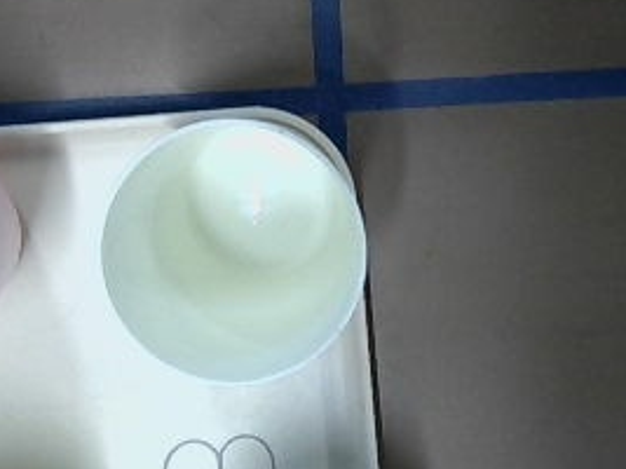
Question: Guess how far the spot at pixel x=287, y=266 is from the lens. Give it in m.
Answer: 0.396

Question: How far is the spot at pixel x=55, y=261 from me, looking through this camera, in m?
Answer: 0.401

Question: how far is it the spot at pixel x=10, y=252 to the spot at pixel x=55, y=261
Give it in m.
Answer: 0.024

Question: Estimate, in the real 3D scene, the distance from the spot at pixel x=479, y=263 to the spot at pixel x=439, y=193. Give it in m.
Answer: 0.030

